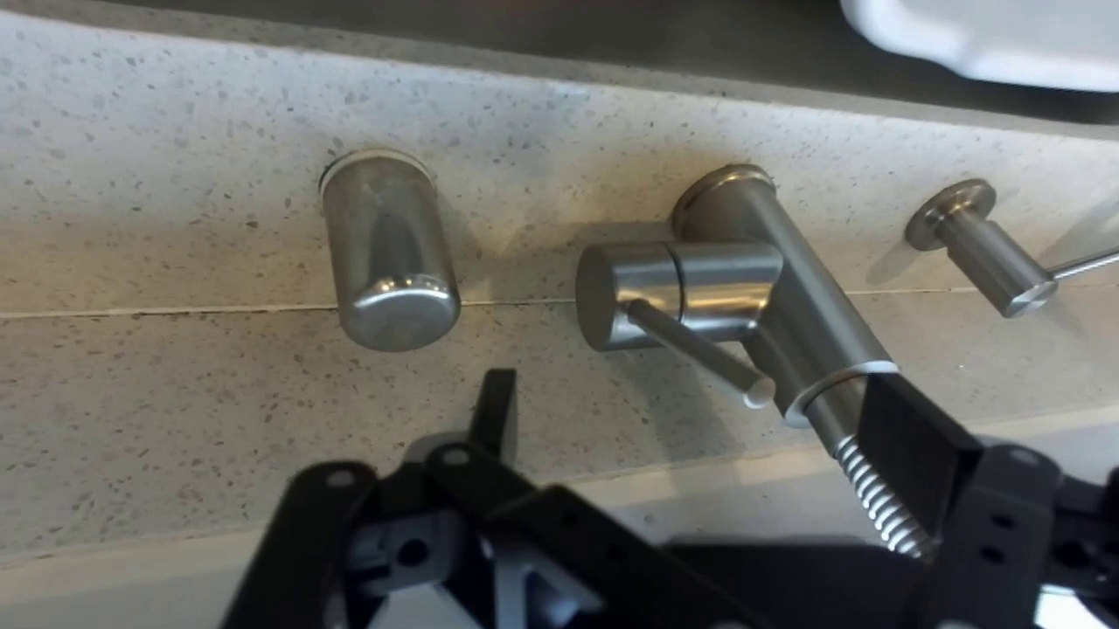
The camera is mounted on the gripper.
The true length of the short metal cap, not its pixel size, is 0.08 meters.
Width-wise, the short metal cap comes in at 0.04 meters.
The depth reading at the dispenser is 0.36 meters.
